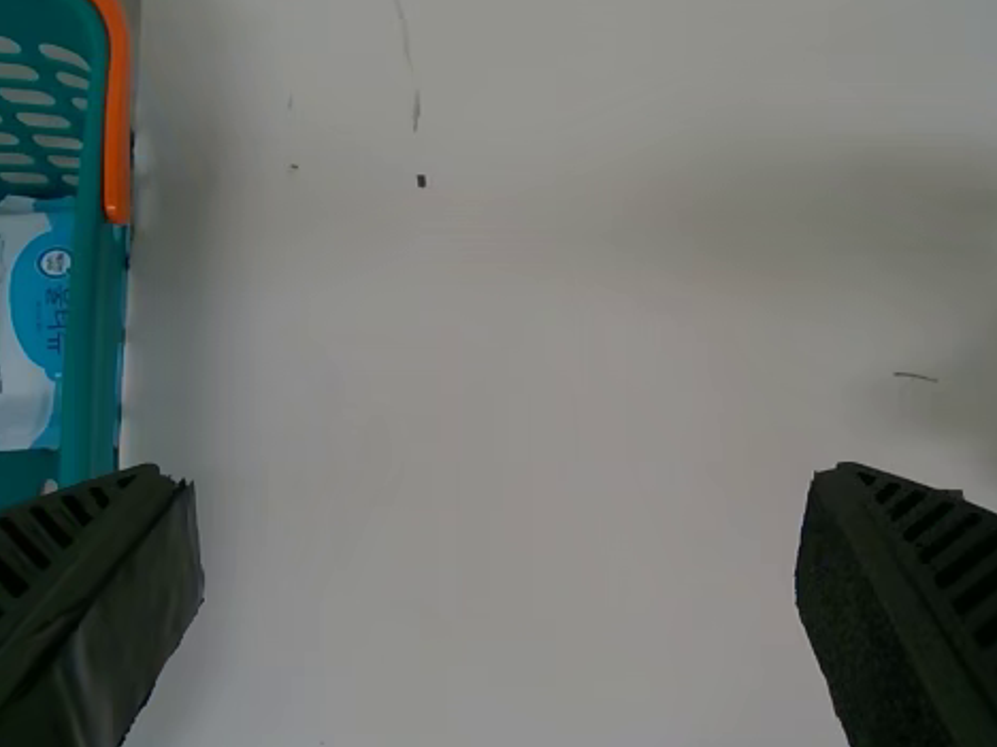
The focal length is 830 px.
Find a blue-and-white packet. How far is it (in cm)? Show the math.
Pixel: (28, 230)
Edge pixels: (28, 198), (28, 447)
Apparent span = 447 - 198 = 249 px
Physical span ~ 14.1 cm
Distance = focal length * physical span / apparent span = 830 * 14.1 / 249 = 47.0 cm
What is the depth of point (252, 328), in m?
0.368
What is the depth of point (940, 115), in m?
0.439
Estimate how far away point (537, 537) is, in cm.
36.7
